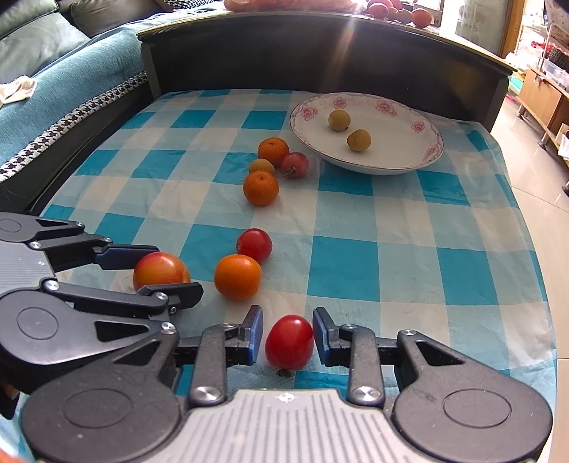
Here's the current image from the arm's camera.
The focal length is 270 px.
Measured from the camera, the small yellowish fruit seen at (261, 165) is 25.5cm away.
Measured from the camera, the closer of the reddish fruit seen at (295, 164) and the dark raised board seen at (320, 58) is the reddish fruit.
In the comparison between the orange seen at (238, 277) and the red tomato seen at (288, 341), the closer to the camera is the red tomato.
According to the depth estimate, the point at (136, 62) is 40.7cm from the camera.
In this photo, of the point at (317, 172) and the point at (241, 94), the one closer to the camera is the point at (317, 172).
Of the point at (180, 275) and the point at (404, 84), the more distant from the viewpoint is the point at (404, 84).
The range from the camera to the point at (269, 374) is 15.4cm.
